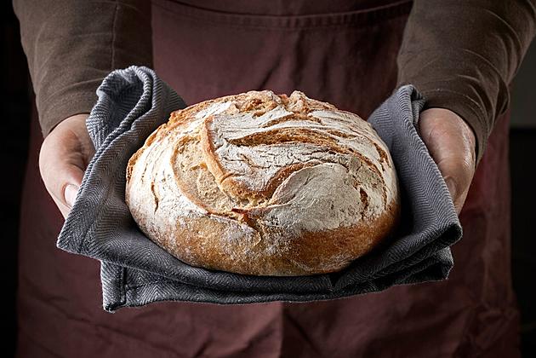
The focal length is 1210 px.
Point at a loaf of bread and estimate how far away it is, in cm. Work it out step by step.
Position in the image: (264, 185)
Endpoints: (128, 180), (396, 190)
Size in pixels = sqrt((396 - 128)^2 + (190 - 180)^2) = 268 px
Actual size ≈ 23.5 cm
Depth = focal length * actual size / size in pixels = 1210 * 23.5 / 268 = 106.1 cm
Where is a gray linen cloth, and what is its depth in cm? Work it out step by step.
Position in the image: (186, 281)
Endpoints: (77, 199), (459, 227)
Size in pixels = sqrt((459 - 77)^2 + (227 - 199)^2) = 383 px
Actual size ≈ 34.0 cm
Depth = focal length * actual size / size in pixels = 1210 * 34.0 / 383 = 107.4 cm
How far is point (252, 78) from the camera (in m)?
1.456
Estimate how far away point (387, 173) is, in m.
1.100
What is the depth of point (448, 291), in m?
1.525
